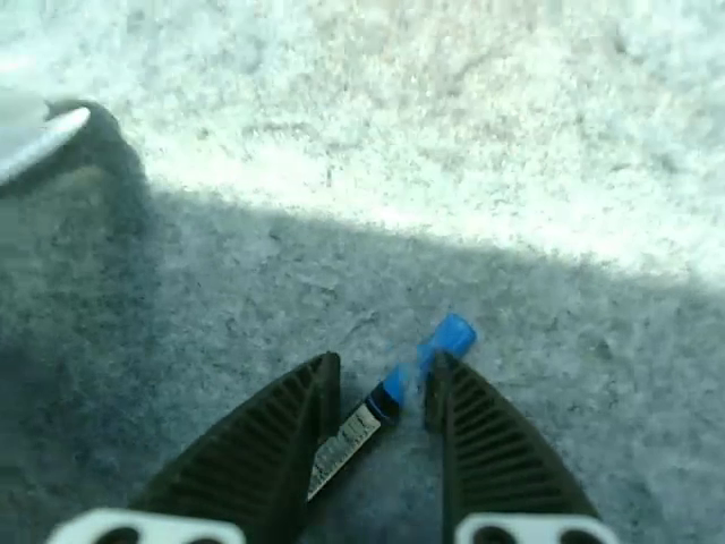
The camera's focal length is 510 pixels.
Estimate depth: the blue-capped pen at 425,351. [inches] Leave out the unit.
5.3

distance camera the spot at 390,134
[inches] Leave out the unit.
5.3

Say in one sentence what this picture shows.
Two black gripper fingers are positioned over a blue-ended pen or marker lying on a mottled grey surface.

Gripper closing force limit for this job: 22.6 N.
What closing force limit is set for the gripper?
22.6 N

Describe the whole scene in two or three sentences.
A mottled grey surface is brightly lit along the top and in shadow lower down. A slim pen or marker with a blue end and a pale printed label lies diagonally at the gripper's two black fingers. Part of a white object with a curved edge shows at the upper left.

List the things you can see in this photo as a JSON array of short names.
["black gripper fingers", "pen or marker with a blue end and a printed label", "white object with a curved edge", "mottled grey surface"]

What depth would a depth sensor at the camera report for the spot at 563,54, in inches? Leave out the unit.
5.0

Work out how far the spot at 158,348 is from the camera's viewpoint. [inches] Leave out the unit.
5.8

